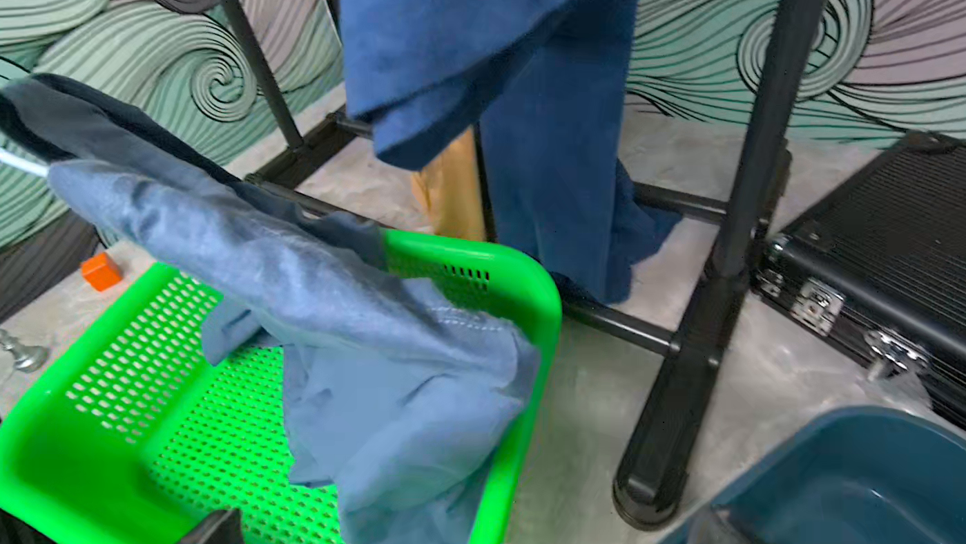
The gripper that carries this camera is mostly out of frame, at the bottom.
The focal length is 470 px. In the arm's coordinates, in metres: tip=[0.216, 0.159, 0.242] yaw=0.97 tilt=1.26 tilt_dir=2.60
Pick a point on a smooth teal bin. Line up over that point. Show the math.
Smooth teal bin: at (894, 504)
Spot straight below the gripper: below the image
Error right in the image ≈ 0.230 m
Error up in the image ≈ 0.079 m
Image right, in the arm's axes = (cos(yaw), sin(yaw)) = (cos(0.97), sin(0.97)) = (0.565, 0.825)
Image up, in the arm's axes = (-sin(yaw), cos(yaw)) = (-0.825, 0.565)
Move = error right · image right + error up · image up = 0.230 · (0.565, 0.825) + 0.079 · (-0.825, 0.565) = (0.065, 0.234) m
Target = tip + move = (0.216, 0.159) + (0.065, 0.234) = (0.281, 0.393) m
Distance to move = √(0.065² + 0.234²) = 0.243 m
Lined up before moving (within 0.02 m)? 0.243 ≥ 0.02, so no
